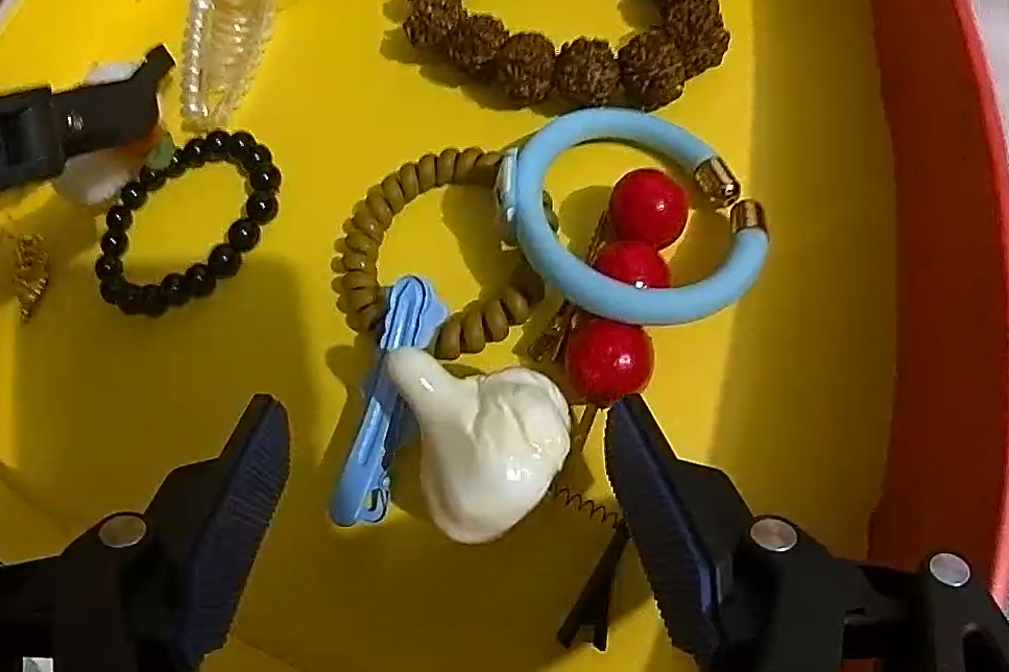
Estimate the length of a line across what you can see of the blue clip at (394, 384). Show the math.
True span ≈ 5.6 cm
Endpoints: (357, 522), (424, 279)
Apparent span = √((424 - 357)² + (522 - 279)²) = 252 px
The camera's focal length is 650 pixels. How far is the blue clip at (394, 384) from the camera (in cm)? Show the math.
Distance from the camera = focal length · true span / apparent span = 650 · 5.6 / 252 = 14.4 cm
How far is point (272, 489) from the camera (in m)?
0.103
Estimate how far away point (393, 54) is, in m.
0.204
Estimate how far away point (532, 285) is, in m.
0.151
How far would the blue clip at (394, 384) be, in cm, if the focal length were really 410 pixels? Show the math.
Distance from the camera = focal length · true span / apparent span = 410 · 5.6 / 252 = 9.1 cm
